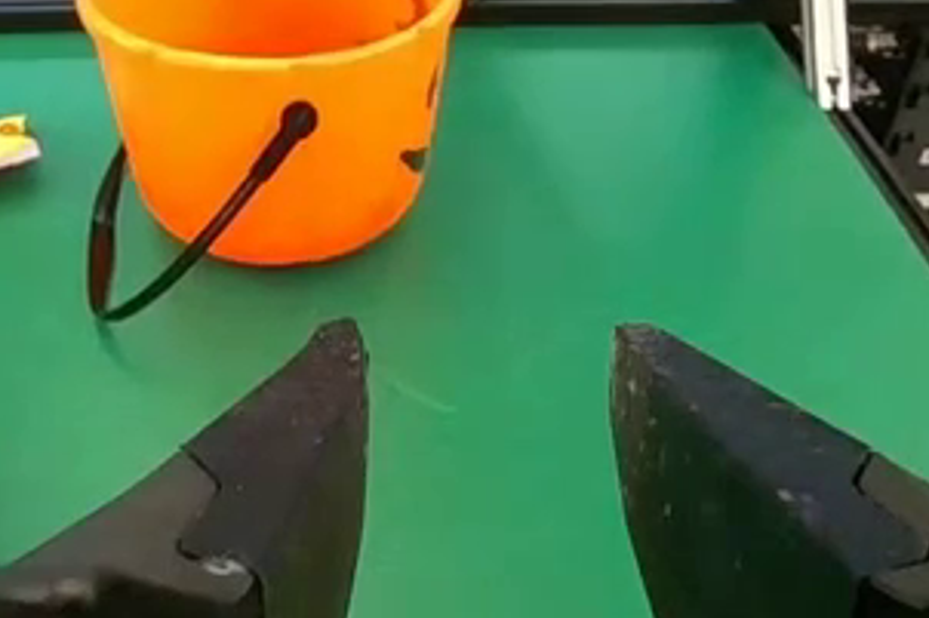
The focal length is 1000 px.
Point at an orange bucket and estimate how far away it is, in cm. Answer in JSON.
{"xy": [272, 4], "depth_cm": 56.0}
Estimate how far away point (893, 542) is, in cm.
6.1
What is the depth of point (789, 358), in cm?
45.7
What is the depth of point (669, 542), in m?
0.086
